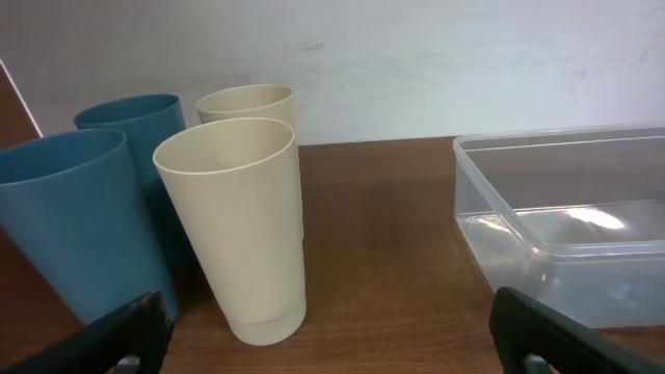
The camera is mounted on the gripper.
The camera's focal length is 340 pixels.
fingertip advance needed to reach the blue cup seen at x=75, y=219:
0.11 metres
the blue cup seen at x=75, y=219 left/right of gripper:
Left
